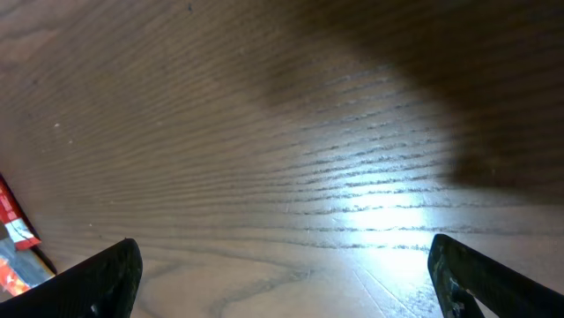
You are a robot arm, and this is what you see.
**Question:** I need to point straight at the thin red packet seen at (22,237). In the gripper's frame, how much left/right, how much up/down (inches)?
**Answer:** Left: 11.4 inches, down: 5.6 inches.

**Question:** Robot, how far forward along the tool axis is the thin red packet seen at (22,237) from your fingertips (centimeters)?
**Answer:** 17.8 centimeters.

